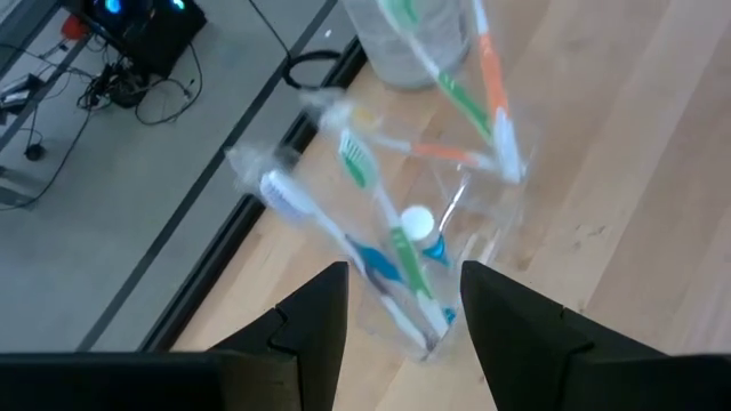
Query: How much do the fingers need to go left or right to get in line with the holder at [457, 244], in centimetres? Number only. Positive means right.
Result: 6.4
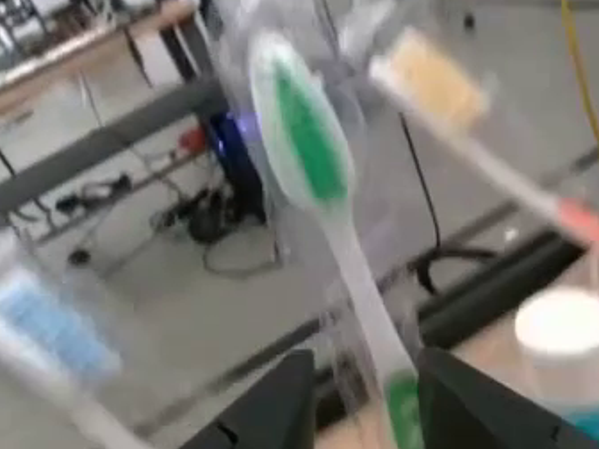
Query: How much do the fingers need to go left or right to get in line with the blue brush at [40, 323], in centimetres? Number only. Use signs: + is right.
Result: -6.3
